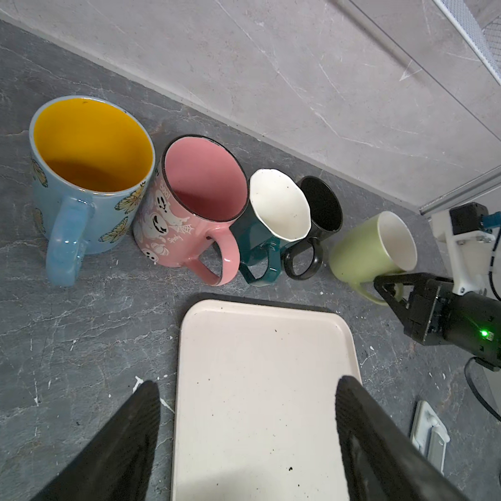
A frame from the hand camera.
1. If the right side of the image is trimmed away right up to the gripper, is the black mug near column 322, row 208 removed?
yes
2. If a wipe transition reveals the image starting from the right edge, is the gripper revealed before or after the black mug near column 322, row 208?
after
